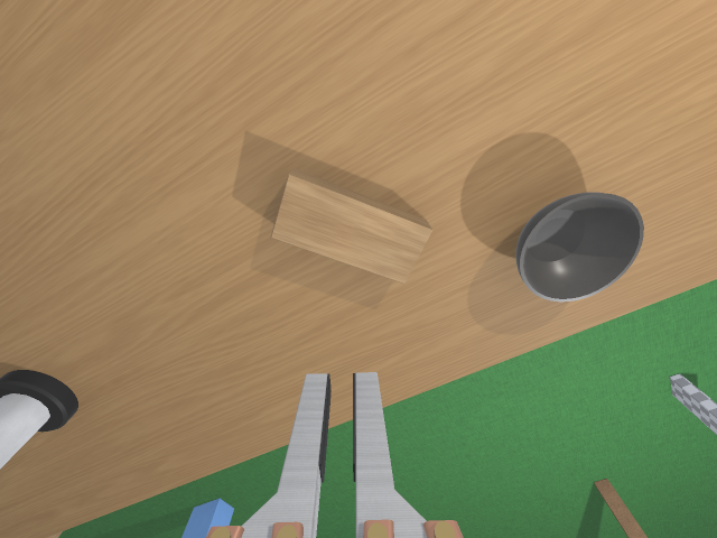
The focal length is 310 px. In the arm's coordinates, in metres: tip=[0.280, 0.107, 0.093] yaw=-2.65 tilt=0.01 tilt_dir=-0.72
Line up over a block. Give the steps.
Block: pixel (348, 226)
Going straight down, the gripper lands at: (349, 231)
Gap right in the picture ≈ -0.001 m
Gap up in the picture ≈ 0.004 m
Picture right, in the arm's axes = (cos(yaw), sin(yaw)) = (cos(-2.65), sin(-2.65)) = (-0.882, -0.472)
Picture up, in the arm's axes = (-sin(yaw), cos(yaw)) = (0.472, -0.882)
Move = gap right × picture right + gap up × picture up = -0.001 × (-0.882, -0.472) + 0.004 × (0.472, -0.882) = (0.003, -0.003) m
New position = tip + move = (0.280, 0.107) + (0.003, -0.003) = (0.283, 0.104) m
Distance to move = √(0.003² + (-0.003)²) = 0.004 m
Already lined up (within 0.02 m)? 0.004 < 0.02, so yes
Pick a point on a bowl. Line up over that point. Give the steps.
Bowl: pixel (578, 246)
Going straight down, the gripper lands at: (349, 231)
Gap right in the picture ≈ 0.219 m
Gap up in the picture ≈ -0.030 m
Picture right, in the arm's axes = (cos(yaw), sin(yaw)) = (cos(-2.65), sin(-2.65)) = (-0.882, -0.472)
Picture up, in the arm's axes = (-sin(yaw), cos(yaw)) = (0.472, -0.882)
Move = gap right × picture right + gap up × picture up = 0.219 × (-0.882, -0.472) + (-0.030) × (0.472, -0.882) = (-0.207, -0.077) m
New position = tip + move = (0.280, 0.107) + (-0.207, -0.077) = (0.073, 0.030) m
Distance to move = √((-0.207)² + (-0.077)²) = 0.221 m
Already lined up (within 0.02 m)? 0.221 ≥ 0.02, so no
